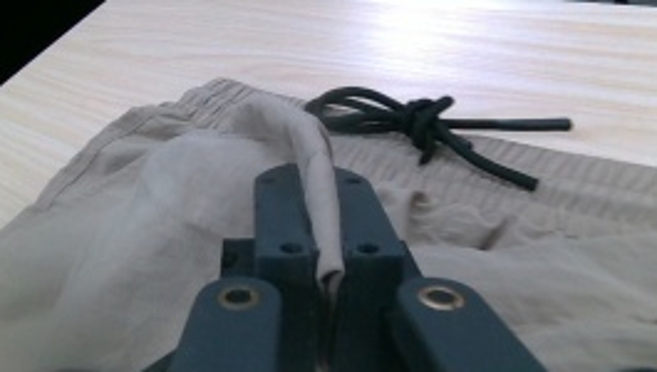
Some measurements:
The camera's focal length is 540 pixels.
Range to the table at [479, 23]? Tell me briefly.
The table at [479, 23] lies at roughly 0.365 metres from the camera.
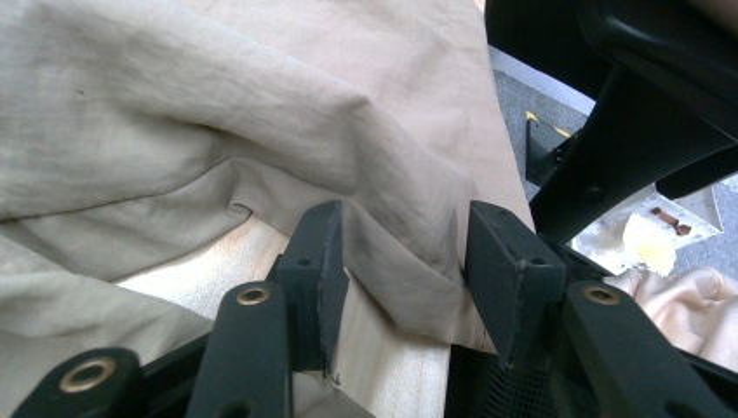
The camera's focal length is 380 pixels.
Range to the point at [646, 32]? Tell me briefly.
The point at [646, 32] lies at roughly 0.190 metres from the camera.
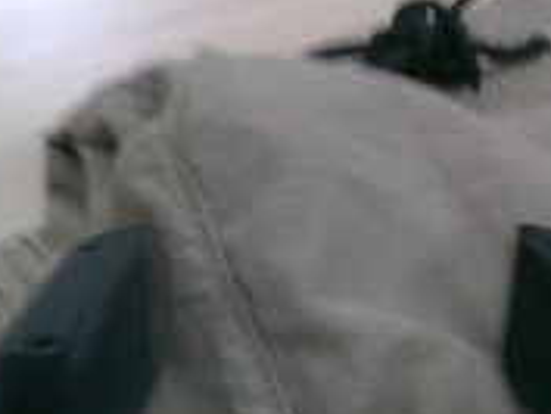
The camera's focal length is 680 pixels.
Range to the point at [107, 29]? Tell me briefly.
The point at [107, 29] lies at roughly 0.209 metres from the camera.
